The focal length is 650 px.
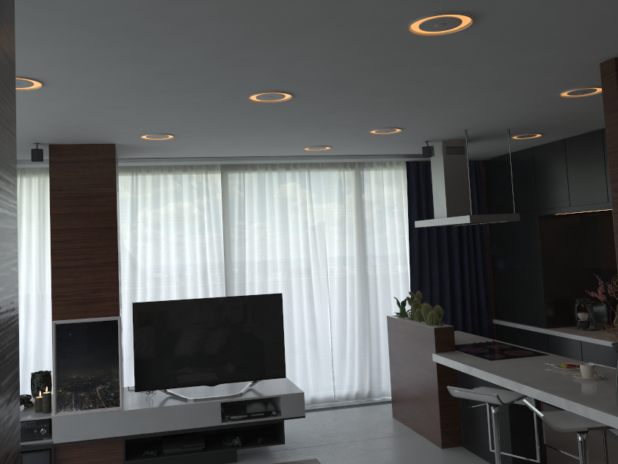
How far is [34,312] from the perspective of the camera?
6288mm

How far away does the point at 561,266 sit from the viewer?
21.4 feet

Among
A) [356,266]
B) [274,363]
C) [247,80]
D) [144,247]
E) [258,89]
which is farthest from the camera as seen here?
[356,266]

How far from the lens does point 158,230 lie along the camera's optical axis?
654 centimetres

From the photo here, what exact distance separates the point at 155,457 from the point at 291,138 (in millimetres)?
2685

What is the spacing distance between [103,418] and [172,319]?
0.89 meters

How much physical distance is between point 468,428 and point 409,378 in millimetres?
768

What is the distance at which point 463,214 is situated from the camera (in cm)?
580

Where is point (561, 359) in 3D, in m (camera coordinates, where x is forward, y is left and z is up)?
(4.90, -1.86, -0.93)

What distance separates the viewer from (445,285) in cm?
727

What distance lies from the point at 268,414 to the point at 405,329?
4.93ft

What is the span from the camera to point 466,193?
582 cm

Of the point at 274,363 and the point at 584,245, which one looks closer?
the point at 274,363

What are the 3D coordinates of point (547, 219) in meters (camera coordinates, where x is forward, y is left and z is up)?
(6.51, -2.36, 0.13)

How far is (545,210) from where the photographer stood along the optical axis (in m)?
6.36

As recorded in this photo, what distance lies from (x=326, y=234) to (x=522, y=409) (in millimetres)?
2908

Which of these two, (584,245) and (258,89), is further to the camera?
(584,245)

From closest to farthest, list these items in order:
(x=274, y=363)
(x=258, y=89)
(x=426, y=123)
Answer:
(x=258, y=89) < (x=426, y=123) < (x=274, y=363)

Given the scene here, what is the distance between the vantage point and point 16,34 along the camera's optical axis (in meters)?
2.43

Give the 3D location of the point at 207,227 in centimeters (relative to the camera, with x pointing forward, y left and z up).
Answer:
(672, 106, 5)

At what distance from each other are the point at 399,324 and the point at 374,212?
1.55 metres

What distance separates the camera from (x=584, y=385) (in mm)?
4046

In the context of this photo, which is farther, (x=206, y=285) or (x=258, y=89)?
(x=206, y=285)
